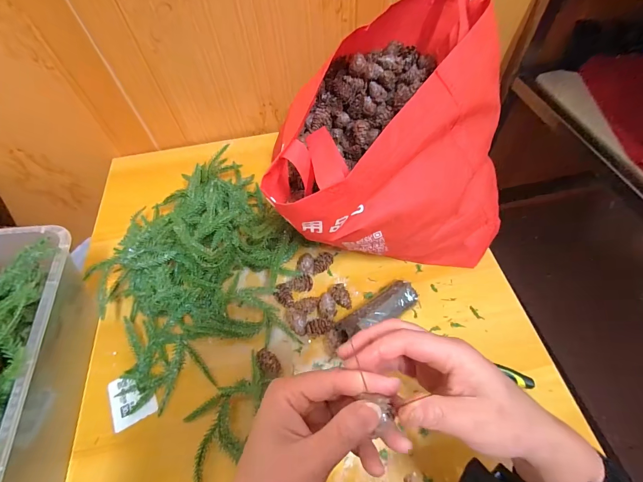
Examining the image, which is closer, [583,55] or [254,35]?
[254,35]

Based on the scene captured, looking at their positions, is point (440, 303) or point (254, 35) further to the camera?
point (254, 35)

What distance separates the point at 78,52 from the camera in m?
0.48

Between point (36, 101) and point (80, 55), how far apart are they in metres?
0.12

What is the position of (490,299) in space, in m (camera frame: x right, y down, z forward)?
(0.223, 0.077, 0.421)

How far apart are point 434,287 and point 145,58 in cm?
55.7

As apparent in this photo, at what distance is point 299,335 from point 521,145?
0.58m

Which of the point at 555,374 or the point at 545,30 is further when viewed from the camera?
the point at 545,30

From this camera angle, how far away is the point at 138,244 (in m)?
0.39

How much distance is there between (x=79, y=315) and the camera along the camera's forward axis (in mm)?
412

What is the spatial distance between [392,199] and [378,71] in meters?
0.23

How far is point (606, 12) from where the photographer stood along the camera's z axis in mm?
510

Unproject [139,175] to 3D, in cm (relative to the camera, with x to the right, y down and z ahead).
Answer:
(-33.4, -11.9, 58.4)

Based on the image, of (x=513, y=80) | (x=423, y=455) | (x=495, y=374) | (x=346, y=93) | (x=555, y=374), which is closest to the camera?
(x=495, y=374)

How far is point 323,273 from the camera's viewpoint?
0.45 meters

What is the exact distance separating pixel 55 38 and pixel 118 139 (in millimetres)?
173

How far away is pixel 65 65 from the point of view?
48.8 centimetres

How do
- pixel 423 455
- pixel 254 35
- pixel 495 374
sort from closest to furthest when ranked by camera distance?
pixel 495 374 < pixel 423 455 < pixel 254 35

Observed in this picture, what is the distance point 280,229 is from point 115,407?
0.925ft

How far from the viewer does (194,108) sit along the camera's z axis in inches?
22.92

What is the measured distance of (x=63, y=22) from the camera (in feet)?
1.46

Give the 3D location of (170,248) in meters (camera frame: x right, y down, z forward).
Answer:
(-0.205, 0.010, 0.433)

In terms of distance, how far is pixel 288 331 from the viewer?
1.306 ft
